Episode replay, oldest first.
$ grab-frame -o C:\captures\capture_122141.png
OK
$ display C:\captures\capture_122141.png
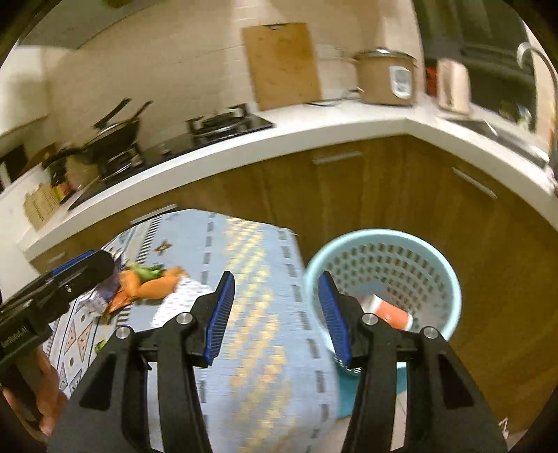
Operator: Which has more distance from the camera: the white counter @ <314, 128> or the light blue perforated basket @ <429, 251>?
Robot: the white counter
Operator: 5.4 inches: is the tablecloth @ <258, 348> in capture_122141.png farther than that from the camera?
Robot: yes
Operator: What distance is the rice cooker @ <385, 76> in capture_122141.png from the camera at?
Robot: ~22.5 inches
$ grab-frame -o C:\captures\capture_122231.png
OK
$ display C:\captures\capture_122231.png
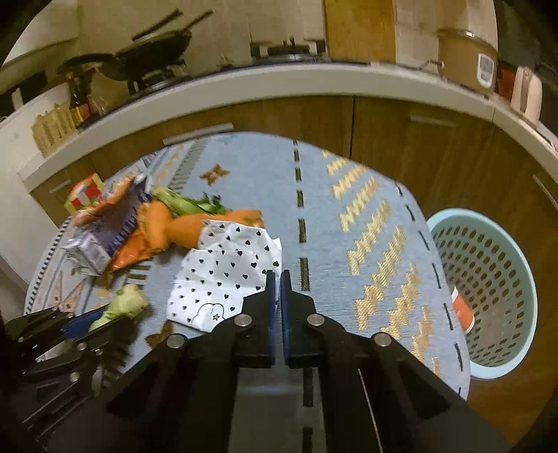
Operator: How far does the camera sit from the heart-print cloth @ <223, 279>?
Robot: ~5.6 inches
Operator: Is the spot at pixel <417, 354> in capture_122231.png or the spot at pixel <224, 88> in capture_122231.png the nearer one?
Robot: the spot at pixel <417, 354> in capture_122231.png
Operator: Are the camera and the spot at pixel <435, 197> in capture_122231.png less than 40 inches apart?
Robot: yes
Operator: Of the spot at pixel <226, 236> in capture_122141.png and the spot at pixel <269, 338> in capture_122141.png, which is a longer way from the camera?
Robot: the spot at pixel <226, 236> in capture_122141.png
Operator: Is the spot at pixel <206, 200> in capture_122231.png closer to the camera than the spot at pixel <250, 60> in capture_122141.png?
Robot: yes
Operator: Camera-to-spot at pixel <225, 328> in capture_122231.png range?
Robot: ~2.9 inches
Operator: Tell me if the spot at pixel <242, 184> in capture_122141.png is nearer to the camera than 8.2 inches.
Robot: no
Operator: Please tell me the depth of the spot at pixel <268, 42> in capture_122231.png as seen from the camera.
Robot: ~17.8 inches
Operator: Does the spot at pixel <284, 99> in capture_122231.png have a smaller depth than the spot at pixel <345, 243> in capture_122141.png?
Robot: yes
